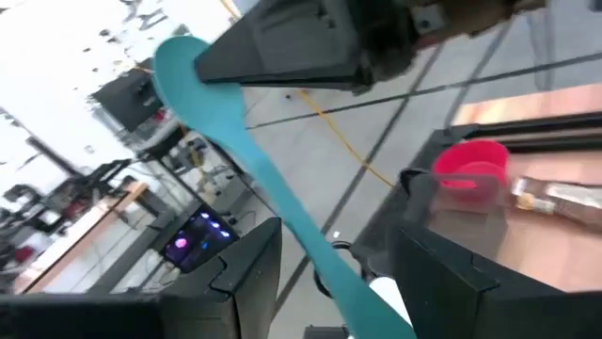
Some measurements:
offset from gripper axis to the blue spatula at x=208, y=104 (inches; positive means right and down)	-2.2, -1.4
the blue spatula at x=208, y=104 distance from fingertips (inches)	3.4
